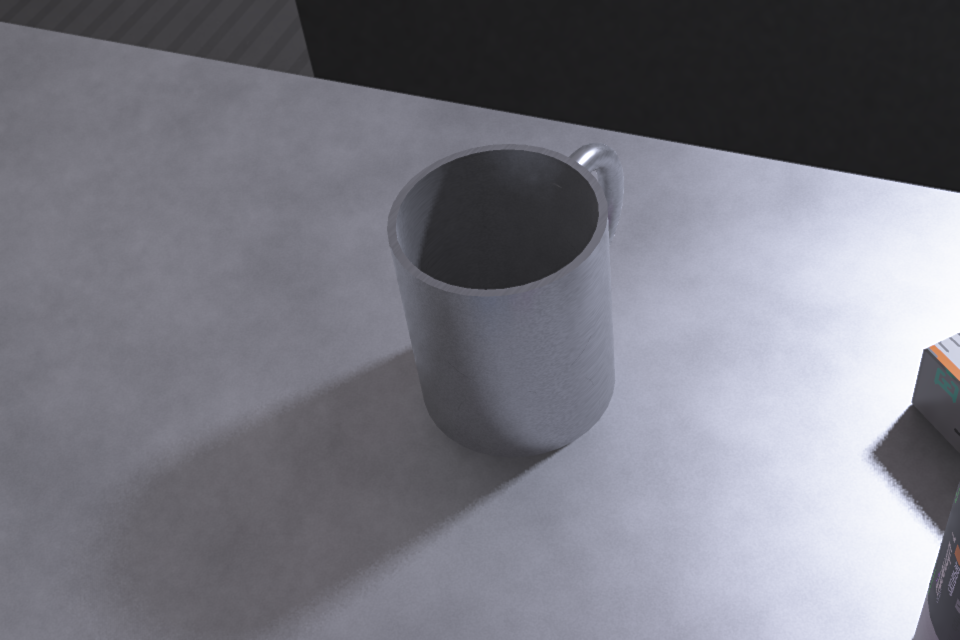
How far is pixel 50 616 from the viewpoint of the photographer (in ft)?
1.44

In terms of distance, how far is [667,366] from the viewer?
0.48 meters

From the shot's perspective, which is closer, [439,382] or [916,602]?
[916,602]

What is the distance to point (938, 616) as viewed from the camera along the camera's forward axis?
0.35 meters

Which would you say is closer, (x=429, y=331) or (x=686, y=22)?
(x=429, y=331)

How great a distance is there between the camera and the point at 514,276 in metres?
0.49

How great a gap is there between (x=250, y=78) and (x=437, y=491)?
0.910 feet

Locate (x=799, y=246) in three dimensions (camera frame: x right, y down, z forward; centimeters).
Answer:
(13.1, -3.0, 51.9)

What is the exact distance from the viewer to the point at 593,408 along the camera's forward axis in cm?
46.2

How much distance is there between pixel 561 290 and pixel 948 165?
587 millimetres

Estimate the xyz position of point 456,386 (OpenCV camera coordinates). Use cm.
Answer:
(-0.8, 2.3, 44.1)

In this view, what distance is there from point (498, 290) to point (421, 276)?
0.087 feet

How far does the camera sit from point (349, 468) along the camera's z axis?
0.47 meters

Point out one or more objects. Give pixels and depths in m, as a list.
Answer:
- mug [519, 338]: 0.415 m

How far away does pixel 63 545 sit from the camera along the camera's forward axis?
45.8cm

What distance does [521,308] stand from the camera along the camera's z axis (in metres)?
0.41

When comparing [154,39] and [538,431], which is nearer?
[538,431]

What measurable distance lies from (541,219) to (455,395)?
7.5 centimetres
